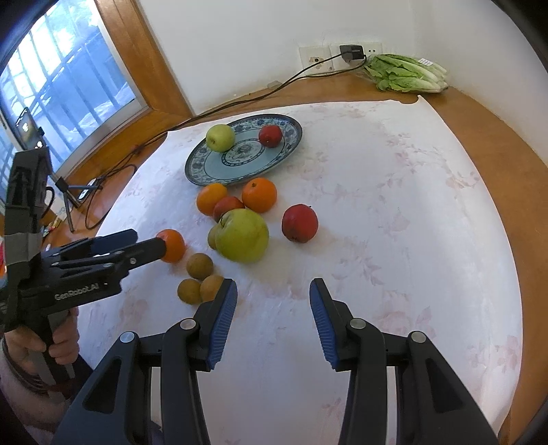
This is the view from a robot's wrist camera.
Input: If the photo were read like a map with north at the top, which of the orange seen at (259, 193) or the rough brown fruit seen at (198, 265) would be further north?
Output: the orange
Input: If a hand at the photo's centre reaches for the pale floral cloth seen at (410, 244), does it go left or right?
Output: right
